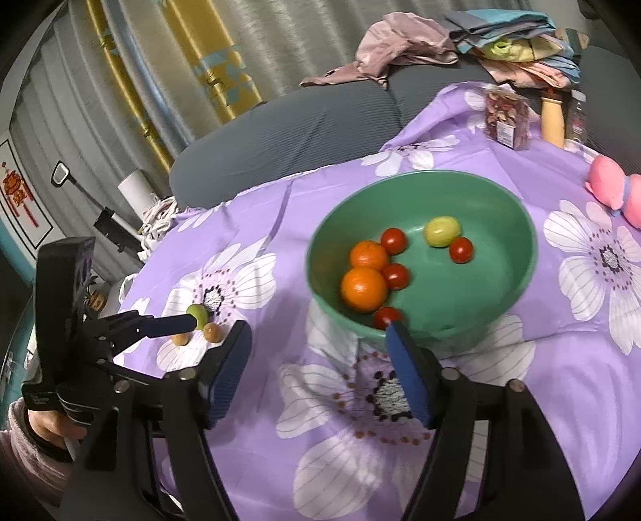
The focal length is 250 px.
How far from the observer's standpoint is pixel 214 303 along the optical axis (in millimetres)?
342

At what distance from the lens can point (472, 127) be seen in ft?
1.452

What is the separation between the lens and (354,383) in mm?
174

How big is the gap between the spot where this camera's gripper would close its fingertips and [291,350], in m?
0.107

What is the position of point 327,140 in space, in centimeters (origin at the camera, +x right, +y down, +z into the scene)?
(1.5, -30.5, 56.6)

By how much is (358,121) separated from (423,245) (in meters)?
0.413

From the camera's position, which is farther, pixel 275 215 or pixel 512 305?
pixel 275 215

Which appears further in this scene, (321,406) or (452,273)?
(452,273)

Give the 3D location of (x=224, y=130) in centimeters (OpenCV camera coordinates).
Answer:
(-29.8, -40.5, 63.7)

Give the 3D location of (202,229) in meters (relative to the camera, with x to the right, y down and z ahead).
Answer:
(-0.300, -0.082, 0.569)

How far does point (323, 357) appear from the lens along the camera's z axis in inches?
7.56

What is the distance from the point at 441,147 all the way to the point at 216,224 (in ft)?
1.752

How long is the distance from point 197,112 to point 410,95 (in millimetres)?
965

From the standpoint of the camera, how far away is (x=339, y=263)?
0.264 meters

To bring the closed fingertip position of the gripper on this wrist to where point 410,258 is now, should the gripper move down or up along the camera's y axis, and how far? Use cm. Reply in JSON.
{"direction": "up", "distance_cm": 4.1}

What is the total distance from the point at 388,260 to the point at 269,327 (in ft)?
0.505

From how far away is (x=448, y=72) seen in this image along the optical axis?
0.399m

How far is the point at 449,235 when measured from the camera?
0.804 ft

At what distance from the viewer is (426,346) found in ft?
0.460

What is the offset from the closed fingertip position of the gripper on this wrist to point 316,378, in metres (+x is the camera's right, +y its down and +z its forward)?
(-0.005, 0.055, 0.050)

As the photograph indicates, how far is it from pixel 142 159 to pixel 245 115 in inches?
35.24

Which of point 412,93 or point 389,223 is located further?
point 412,93

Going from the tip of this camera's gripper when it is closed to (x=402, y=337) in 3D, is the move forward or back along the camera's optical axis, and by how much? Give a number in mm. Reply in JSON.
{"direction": "back", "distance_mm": 32}

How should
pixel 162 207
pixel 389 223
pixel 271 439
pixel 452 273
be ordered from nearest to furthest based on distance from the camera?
1. pixel 271 439
2. pixel 452 273
3. pixel 389 223
4. pixel 162 207

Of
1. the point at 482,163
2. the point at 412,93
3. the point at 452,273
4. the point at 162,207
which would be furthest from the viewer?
the point at 162,207

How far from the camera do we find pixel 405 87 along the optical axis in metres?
0.454

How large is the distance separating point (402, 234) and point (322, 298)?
145 millimetres
